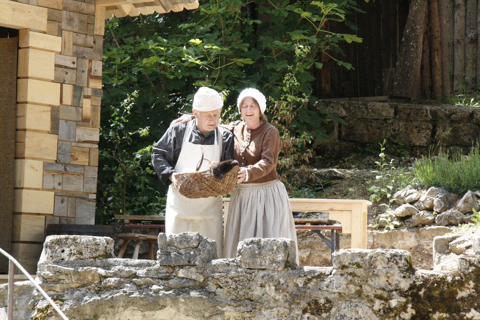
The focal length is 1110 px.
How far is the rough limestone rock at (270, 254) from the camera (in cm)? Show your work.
Endpoints: (236, 253), (296, 254)
True span ≈ 32.9 cm
Span in pixels = √((296 − 236)² + (254 − 253)²) = 60 px
Distance = focal length × true span ÷ span in pixels = 1110 × 32.9 ÷ 60 = 608.6 cm
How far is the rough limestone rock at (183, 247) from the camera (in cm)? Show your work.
Endpoints: (157, 252), (217, 250)
True span ≈ 34.5 cm
Span in pixels = √((217 − 157)² + (252 − 250)²) = 60 px
Distance = focal length × true span ÷ span in pixels = 1110 × 34.5 ÷ 60 = 638.2 cm
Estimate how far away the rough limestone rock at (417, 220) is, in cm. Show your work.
Endpoints: (403, 221), (435, 216)
True span ≈ 33.9 cm
Span in pixels = √((435 − 403)² + (221 − 216)²) = 32 px
Distance = focal length × true span ÷ span in pixels = 1110 × 33.9 ÷ 32 = 1175.9 cm
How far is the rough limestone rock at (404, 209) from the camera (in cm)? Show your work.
Endpoints: (393, 213), (417, 209)
True span ≈ 26.3 cm
Span in pixels = √((417 − 393)² + (213 − 209)²) = 24 px
Distance = focal length × true span ÷ span in pixels = 1110 × 26.3 ÷ 24 = 1216.4 cm
